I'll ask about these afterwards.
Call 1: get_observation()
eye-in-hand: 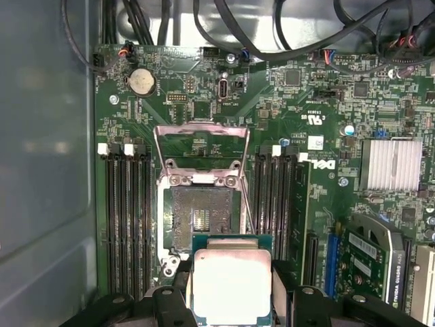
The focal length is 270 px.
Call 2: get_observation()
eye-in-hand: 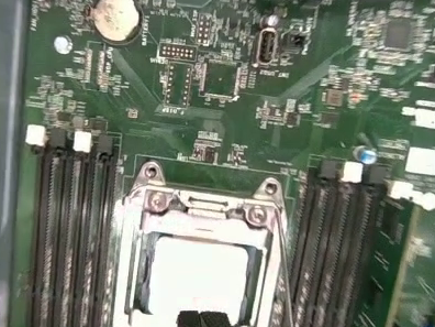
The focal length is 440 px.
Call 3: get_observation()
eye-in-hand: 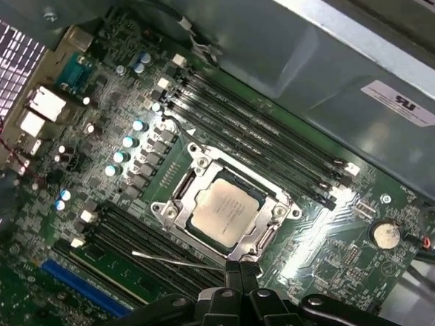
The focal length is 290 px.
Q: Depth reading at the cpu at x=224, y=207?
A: Around 0.23 meters.
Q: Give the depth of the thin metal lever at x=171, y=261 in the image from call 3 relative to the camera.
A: Its depth is about 0.23 meters.
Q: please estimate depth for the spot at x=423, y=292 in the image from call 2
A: It's 0.22 meters away.
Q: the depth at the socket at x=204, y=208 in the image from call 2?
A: About 0.20 meters from the camera.
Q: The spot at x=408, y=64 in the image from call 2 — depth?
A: Looks like 0.20 meters.
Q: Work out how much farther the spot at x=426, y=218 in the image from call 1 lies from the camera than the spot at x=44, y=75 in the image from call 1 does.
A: About 0.08 meters further away.
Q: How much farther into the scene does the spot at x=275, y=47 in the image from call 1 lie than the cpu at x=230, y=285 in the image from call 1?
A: Close to 0.09 meters.
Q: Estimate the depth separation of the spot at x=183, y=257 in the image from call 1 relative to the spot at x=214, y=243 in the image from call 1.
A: Estimated 0.08 meters.
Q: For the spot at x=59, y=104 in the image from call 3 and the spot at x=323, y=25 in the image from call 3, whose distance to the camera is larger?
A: The farther one is the spot at x=59, y=104 in the image from call 3.
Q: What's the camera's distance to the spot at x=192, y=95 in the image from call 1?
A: I'd estimate 0.22 meters.
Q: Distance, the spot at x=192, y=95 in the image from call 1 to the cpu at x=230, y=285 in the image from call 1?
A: Roughly 0.15 meters in a straight line.
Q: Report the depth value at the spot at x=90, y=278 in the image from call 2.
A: The camera is 0.21 meters from the spot at x=90, y=278 in the image from call 2.
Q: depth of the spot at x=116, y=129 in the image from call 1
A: Somewhere near 0.22 meters.
